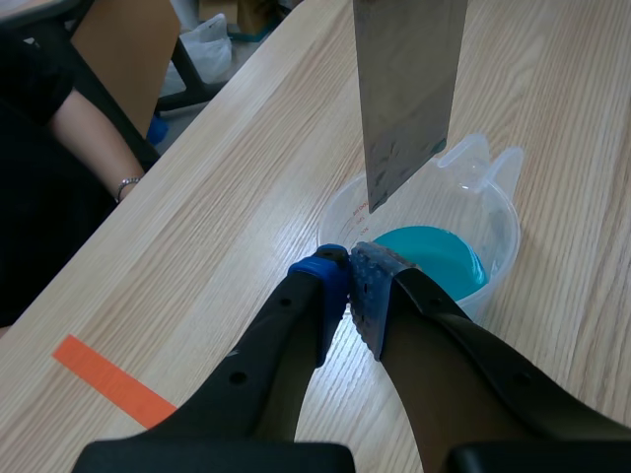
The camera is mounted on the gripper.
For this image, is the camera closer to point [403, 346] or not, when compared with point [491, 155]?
yes
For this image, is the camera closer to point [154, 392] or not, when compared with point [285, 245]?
yes
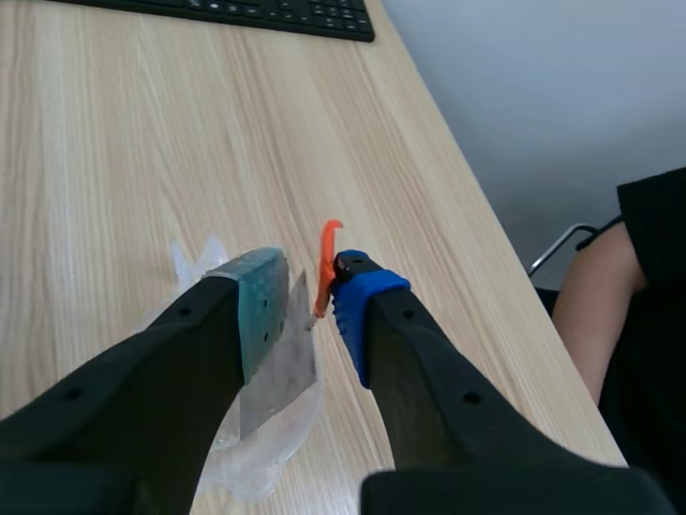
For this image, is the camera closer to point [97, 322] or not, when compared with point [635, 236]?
yes
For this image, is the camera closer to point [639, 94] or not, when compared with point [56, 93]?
no
